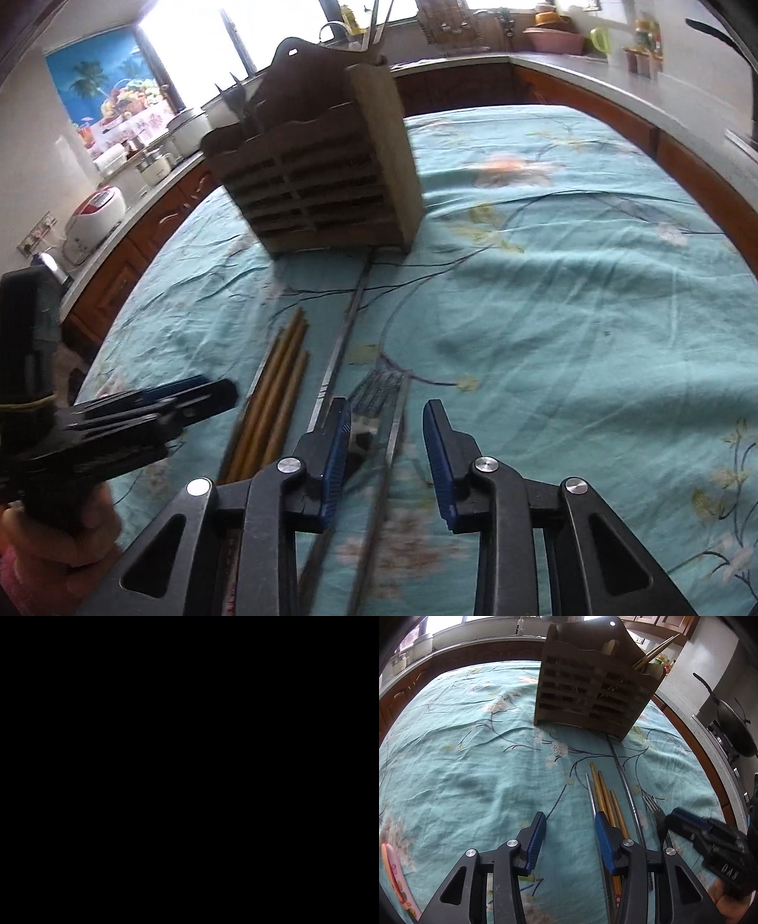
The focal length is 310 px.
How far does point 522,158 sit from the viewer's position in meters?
0.259

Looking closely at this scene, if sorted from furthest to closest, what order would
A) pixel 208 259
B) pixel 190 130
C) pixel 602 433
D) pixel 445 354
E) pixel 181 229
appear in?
pixel 190 130 → pixel 181 229 → pixel 208 259 → pixel 445 354 → pixel 602 433

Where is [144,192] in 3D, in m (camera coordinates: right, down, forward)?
(-1.218, -0.625, 1.166)

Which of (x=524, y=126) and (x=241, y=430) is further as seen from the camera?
(x=524, y=126)

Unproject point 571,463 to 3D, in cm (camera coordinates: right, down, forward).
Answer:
(7.8, 6.1, 9.4)

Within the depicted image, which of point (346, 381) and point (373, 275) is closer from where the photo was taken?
point (346, 381)

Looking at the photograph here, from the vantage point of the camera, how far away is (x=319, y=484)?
7.1 centimetres

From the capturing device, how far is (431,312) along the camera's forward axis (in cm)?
17.0

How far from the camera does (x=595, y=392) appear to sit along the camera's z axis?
108 mm

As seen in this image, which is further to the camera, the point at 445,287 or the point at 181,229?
the point at 181,229

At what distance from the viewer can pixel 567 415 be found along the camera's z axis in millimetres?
107

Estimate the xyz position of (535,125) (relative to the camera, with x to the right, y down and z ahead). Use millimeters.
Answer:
(206, -249, 317)

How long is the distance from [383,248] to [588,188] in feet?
0.598

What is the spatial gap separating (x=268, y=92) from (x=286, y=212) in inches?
4.21

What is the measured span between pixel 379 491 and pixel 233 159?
0.744 feet

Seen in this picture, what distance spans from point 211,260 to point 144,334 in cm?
11.6

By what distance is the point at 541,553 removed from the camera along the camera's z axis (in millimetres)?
75

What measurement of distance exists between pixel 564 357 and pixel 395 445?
8.9 centimetres

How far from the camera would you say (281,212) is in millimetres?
218

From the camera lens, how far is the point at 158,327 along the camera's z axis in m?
0.265

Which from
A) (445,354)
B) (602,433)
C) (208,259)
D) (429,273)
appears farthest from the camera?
(208,259)

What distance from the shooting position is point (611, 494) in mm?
77

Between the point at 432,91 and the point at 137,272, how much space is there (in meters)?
1.263
